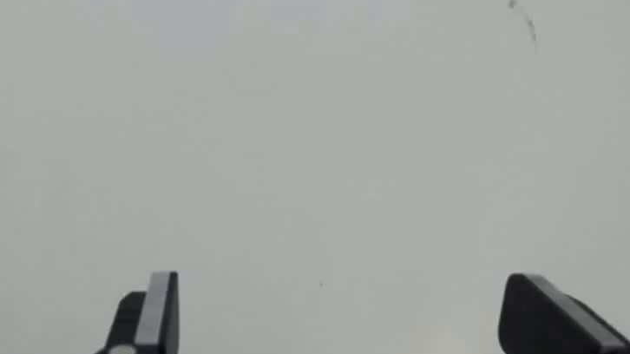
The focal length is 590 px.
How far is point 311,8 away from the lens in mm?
228

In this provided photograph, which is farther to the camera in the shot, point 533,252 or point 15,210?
point 533,252

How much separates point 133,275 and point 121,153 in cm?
5.3

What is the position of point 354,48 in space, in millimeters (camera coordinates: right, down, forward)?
(14, -49, 236)

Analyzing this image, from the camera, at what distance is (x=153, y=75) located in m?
0.221

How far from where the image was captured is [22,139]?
0.216m

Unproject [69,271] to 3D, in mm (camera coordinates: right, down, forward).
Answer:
(-102, 39, 233)

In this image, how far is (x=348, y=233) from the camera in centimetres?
25.6

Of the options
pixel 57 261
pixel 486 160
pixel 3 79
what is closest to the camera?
pixel 3 79

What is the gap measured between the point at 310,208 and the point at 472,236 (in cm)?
7.3

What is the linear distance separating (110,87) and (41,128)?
0.031m

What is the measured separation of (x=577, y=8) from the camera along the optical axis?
0.252m

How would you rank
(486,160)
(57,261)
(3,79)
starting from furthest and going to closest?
1. (486,160)
2. (57,261)
3. (3,79)

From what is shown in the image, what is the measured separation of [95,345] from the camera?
0.245 metres

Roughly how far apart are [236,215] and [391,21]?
0.096 metres

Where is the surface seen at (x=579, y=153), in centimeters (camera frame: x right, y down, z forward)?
(10.8, -0.9, 26.9)

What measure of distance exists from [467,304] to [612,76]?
0.110 metres

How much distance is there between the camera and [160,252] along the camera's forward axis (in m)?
0.240

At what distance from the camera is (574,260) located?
28.4 centimetres

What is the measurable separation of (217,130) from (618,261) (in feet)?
0.623

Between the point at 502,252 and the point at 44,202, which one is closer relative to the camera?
the point at 44,202

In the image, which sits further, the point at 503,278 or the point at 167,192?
the point at 503,278

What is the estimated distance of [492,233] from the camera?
0.271 meters
